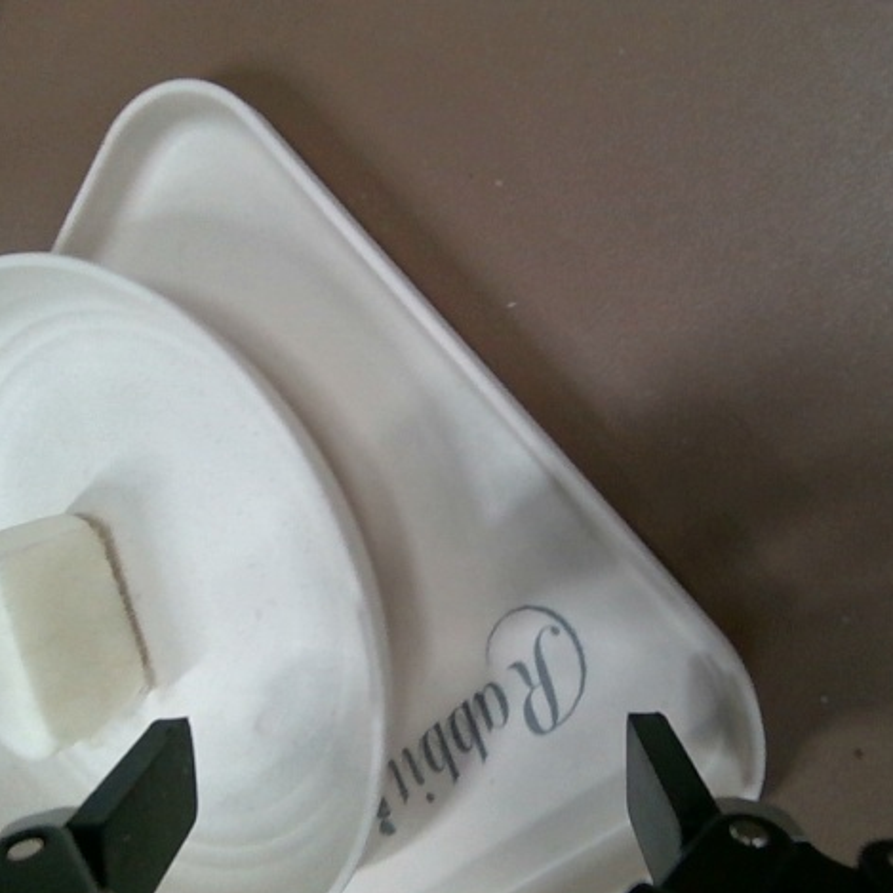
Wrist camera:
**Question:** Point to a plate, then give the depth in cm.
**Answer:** 229,478, 20 centimetres

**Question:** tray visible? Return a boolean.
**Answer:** true

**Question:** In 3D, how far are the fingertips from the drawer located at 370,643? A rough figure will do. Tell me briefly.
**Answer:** I can't tell, because I don't see any drawer.

